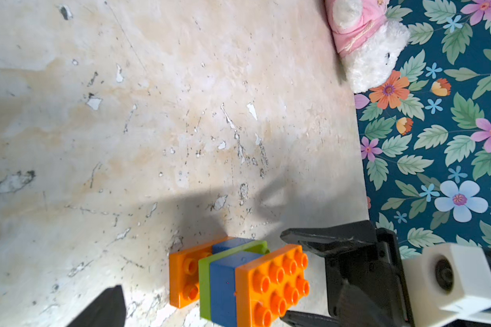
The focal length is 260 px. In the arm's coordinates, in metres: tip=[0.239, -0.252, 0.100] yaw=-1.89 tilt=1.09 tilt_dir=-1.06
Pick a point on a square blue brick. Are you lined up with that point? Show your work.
Square blue brick: pixel (223, 267)
Spot straight below the gripper: (109, 272)
Gap right in the picture ≈ 0.041 m
Gap up in the picture ≈ 0.002 m
Picture right, in the arm's axes = (cos(yaw), sin(yaw)) = (cos(-1.89), sin(-1.89)) = (-0.314, -0.949)
Picture up, in the arm's axes = (-sin(yaw), cos(yaw)) = (0.949, -0.314)
Move = gap right · picture right + gap up · picture up = 0.041 · (-0.314, -0.949) + 0.002 · (0.949, -0.314) = (-0.011, -0.040) m
Target = tip + move = (0.239, -0.252) + (-0.011, -0.040) = (0.228, -0.292) m
Distance to move = √((-0.011)² + (-0.040)²) = 0.041 m
Lined up (within 0.02 m)? 0.041 ≥ 0.02, so no
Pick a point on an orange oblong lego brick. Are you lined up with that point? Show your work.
Orange oblong lego brick: pixel (271, 284)
Spot straight below the gripper: (109, 272)
Gap right in the picture ≈ 0.060 m
Gap up in the picture ≈ -0.006 m
Picture right, in the arm's axes = (cos(yaw), sin(yaw)) = (cos(-1.89), sin(-1.89)) = (-0.314, -0.949)
Picture up, in the arm's axes = (-sin(yaw), cos(yaw)) = (0.949, -0.314)
Move = gap right · picture right + gap up · picture up = 0.060 · (-0.314, -0.949) + (-0.006) · (0.949, -0.314) = (-0.025, -0.055) m
Target = tip + move = (0.239, -0.252) + (-0.025, -0.055) = (0.214, -0.307) m
Distance to move = √((-0.025)² + (-0.055)²) = 0.060 m
Lined up (within 0.02 m)? 0.060 ≥ 0.02, so no
